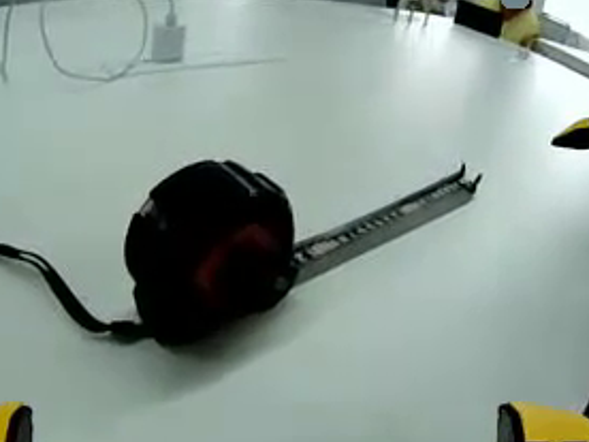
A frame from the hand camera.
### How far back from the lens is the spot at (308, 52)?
The depth is 77.4 centimetres.

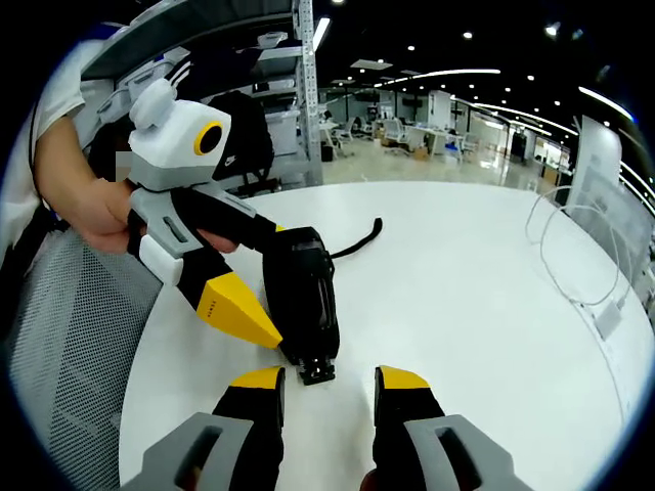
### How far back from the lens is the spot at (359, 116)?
The depth is 444.8 centimetres.

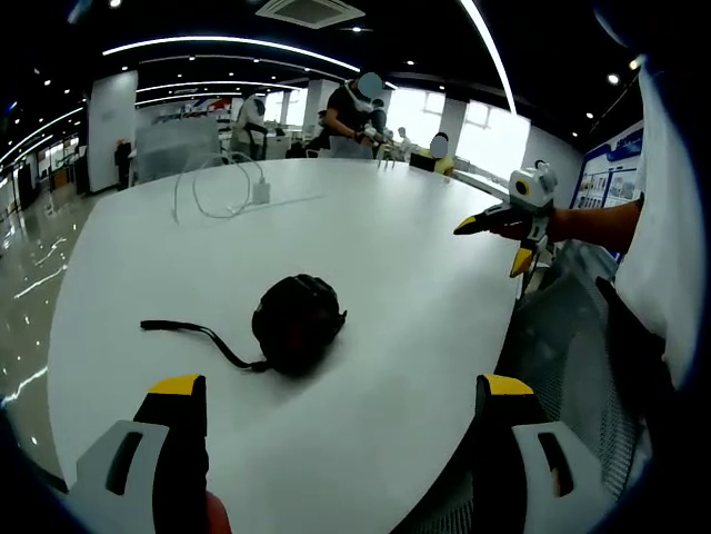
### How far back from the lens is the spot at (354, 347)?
The depth is 26.2 centimetres.

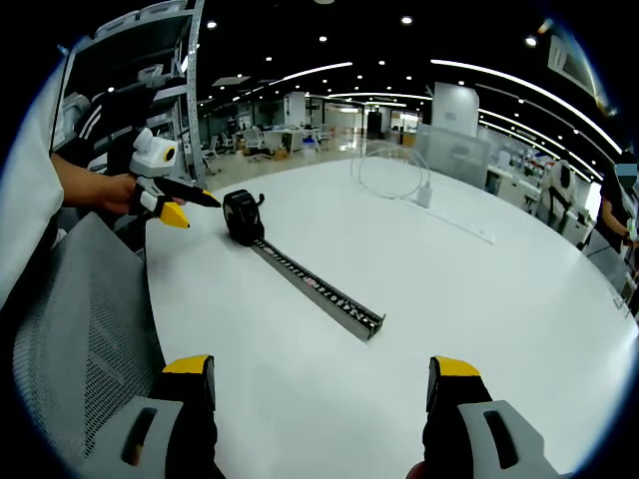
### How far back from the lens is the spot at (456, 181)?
The depth is 76.0 centimetres.

